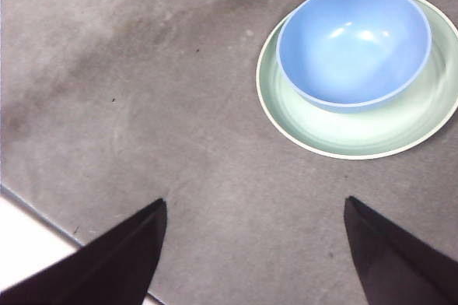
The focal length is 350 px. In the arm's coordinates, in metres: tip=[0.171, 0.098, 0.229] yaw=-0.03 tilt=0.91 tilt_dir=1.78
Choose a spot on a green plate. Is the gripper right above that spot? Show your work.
Green plate: at (387, 130)
Where the gripper would land: (325, 274)
Offset right in the image ~ 0.070 m
Offset up in the image ~ 0.123 m
Image right, in the arm's axes = (cos(yaw), sin(yaw)) = (cos(-0.03), sin(-0.03)) = (1.000, -0.030)
Image up, in the arm's axes = (-sin(yaw), cos(yaw)) = (0.030, 1.000)
Move = offset right * image right + offset up * image up = 0.070 * (1.000, -0.030) + 0.123 * (0.030, 1.000) = (0.074, 0.121) m
Target = tip + move = (0.171, 0.098) + (0.074, 0.121) = (0.245, 0.219) m
Length of the move = sqrt(0.074**2 + 0.121**2) = 0.142 m
Lined up (within 0.02 m)? 0.142 >= 0.02, so no
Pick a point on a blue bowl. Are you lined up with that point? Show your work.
Blue bowl: at (353, 46)
Where the gripper would land: (325, 274)
Offset right in the image ~ 0.052 m
Offset up in the image ~ 0.227 m
Image right, in the arm's axes = (cos(yaw), sin(yaw)) = (cos(-0.03), sin(-0.03)) = (1.000, -0.030)
Image up, in the arm's axes = (-sin(yaw), cos(yaw)) = (0.030, 1.000)
Move = offset right * image right + offset up * image up = 0.052 * (1.000, -0.030) + 0.227 * (0.030, 1.000) = (0.059, 0.225) m
Target = tip + move = (0.171, 0.098) + (0.059, 0.225) = (0.230, 0.323) m
Length of the move = sqrt(0.059**2 + 0.225**2) = 0.233 m
Lined up (within 0.02 m)? 0.233 >= 0.02, so no
